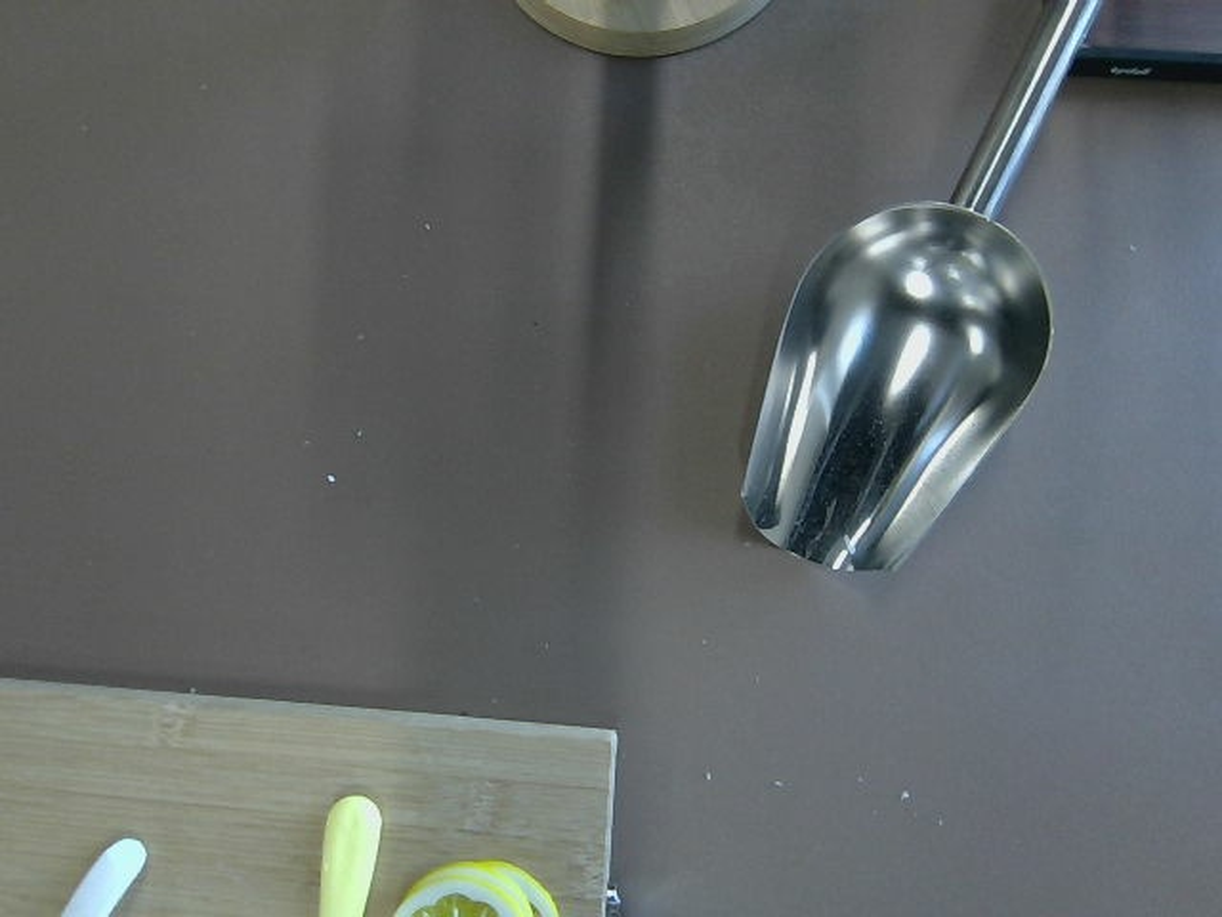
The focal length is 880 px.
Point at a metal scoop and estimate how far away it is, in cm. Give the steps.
Position in the image: (909, 358)
Endpoints: (867, 218), (1046, 355)
Apparent size = sqrt((1046 - 867)^2 + (355 - 218)^2) = 225 px
Real size: about 8.5 cm
Distance from the camera = focal length * real size / apparent size = 880 * 8.5 / 225 = 33.2 cm
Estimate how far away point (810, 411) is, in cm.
35.4
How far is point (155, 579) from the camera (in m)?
0.392
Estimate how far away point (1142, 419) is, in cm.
36.8
